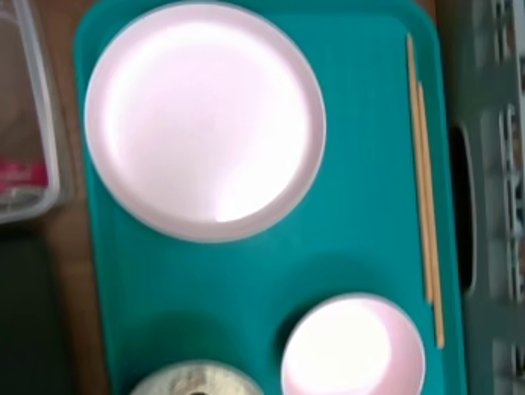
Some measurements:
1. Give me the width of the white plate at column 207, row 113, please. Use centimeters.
18.5 centimeters
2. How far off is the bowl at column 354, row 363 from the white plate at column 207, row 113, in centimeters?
24.3 centimeters
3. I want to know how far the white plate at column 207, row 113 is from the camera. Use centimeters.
40.2 centimeters
